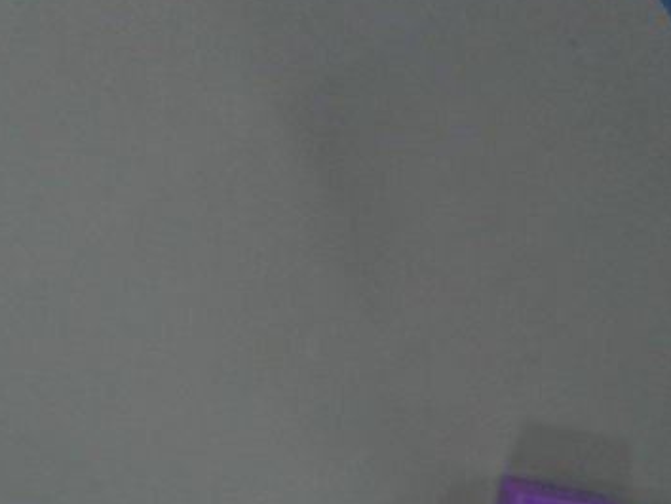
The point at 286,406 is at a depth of 24.3 cm.
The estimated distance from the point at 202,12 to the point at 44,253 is 7.8 cm.
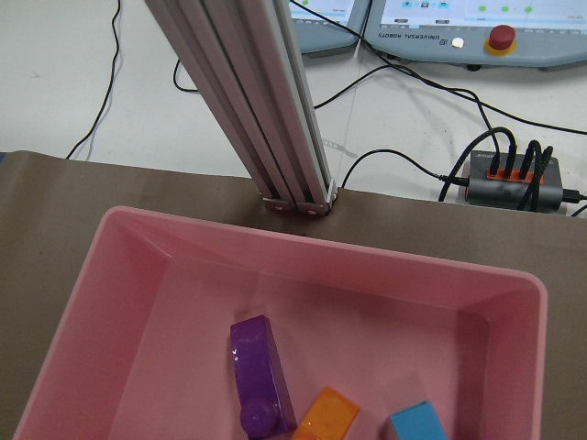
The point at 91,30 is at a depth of 75.9 cm.
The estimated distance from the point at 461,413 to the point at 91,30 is 81.9 cm.
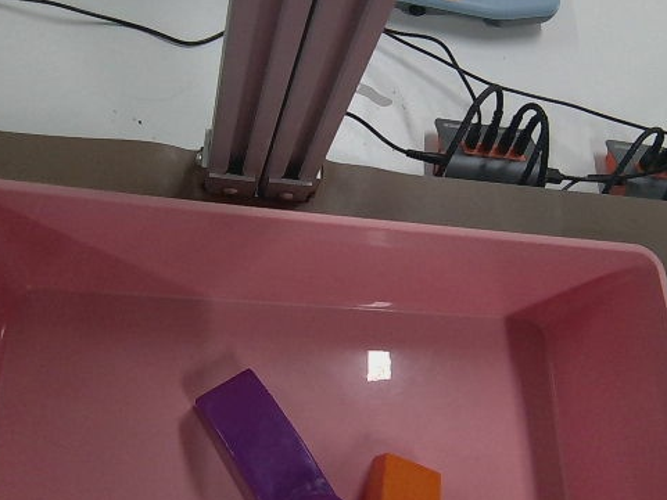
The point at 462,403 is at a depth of 36.8 cm.
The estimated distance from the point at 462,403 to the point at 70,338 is 21.3 cm.
